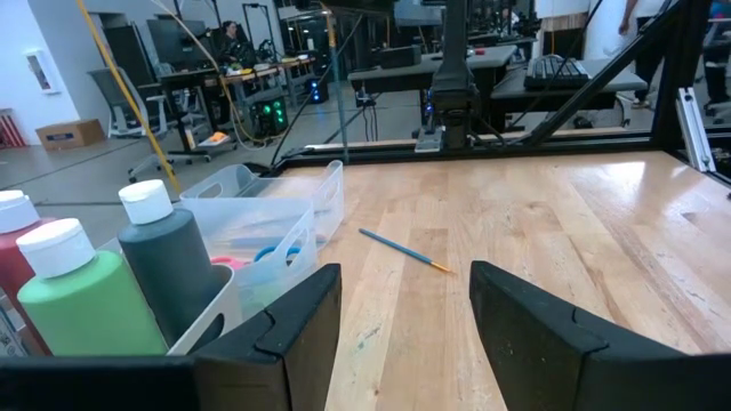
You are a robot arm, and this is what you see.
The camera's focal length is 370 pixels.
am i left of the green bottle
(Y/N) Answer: N
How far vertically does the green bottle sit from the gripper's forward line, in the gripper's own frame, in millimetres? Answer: down 55 millimetres
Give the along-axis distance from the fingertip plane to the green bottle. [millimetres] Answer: 67 millimetres
